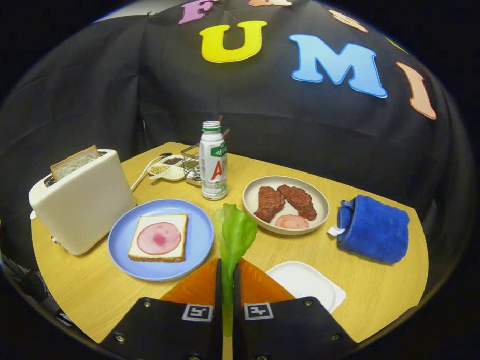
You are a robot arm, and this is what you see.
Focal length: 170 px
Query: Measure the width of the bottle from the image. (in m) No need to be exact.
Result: about 0.06 metres
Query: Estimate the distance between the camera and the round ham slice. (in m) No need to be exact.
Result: about 0.27 metres
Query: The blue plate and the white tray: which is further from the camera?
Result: the blue plate
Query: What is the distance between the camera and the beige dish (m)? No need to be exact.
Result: about 0.40 metres
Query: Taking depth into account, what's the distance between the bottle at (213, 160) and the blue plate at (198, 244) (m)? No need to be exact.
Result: about 0.20 metres
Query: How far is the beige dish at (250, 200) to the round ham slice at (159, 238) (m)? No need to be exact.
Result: about 0.23 metres
